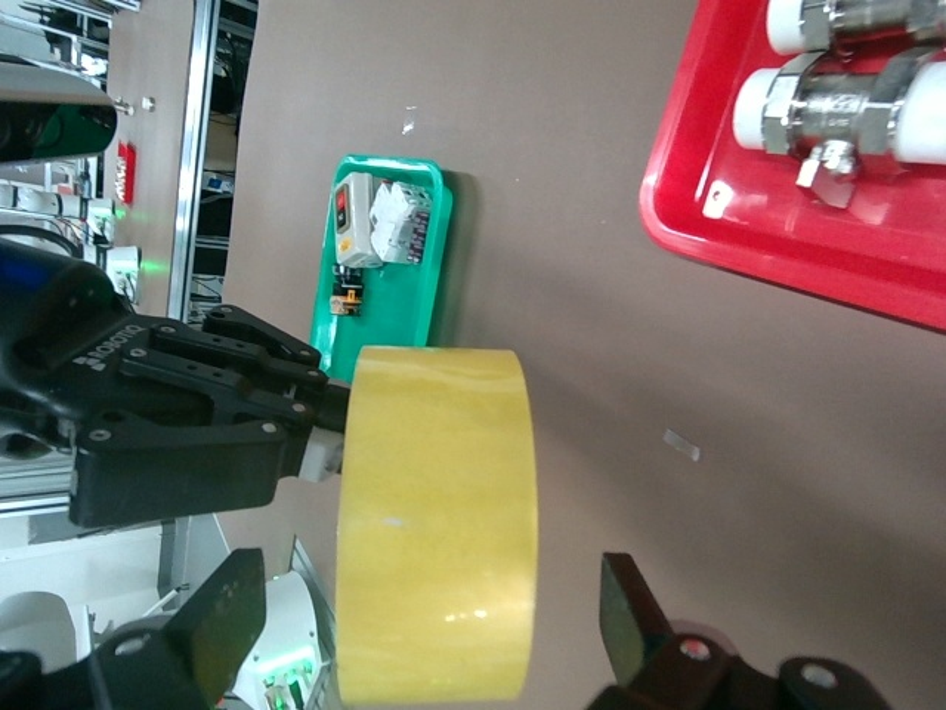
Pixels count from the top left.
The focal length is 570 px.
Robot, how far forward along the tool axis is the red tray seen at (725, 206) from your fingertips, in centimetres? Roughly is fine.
approx. 20 cm
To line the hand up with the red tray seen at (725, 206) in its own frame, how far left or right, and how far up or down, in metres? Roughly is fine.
right: 0.17 m, up: 0.13 m
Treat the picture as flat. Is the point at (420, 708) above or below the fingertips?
below
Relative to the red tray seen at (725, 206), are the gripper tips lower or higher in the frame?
lower
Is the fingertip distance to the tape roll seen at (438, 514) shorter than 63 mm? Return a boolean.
true
